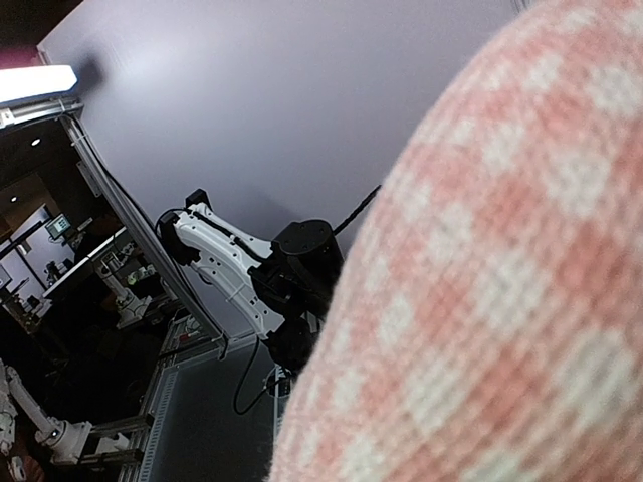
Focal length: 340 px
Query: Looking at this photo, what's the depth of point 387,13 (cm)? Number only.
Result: 58.3
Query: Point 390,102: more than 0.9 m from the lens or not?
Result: no
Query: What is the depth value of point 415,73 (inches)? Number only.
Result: 25.3
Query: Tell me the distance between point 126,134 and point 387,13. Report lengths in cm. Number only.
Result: 62.5
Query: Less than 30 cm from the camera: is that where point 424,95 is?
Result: no
